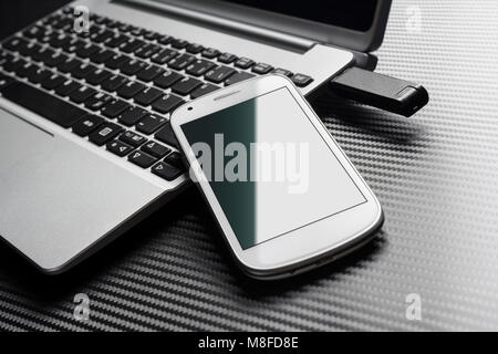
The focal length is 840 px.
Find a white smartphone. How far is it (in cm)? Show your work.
Pixel: (275, 177)
Edge pixels: (206, 95), (339, 254)
Apparent size = √((339 - 206)² + (254 - 95)²) = 207 px
Actual size ≈ 10.9 cm
Distance = focal length · actual size / apparent size = 840 · 10.9 / 207 = 44.2 cm
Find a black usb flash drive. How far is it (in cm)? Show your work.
Pixel: (380, 91)
Edge pixels: (331, 80), (427, 102)
Apparent size = √((427 - 331)² + (102 - 80)²) = 98 px
Actual size ≈ 5.7 cm
Distance = focal length · actual size / apparent size = 840 · 5.7 / 98 = 48.9 cm
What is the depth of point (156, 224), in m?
0.458
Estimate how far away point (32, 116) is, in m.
0.527
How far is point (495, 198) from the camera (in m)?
0.436
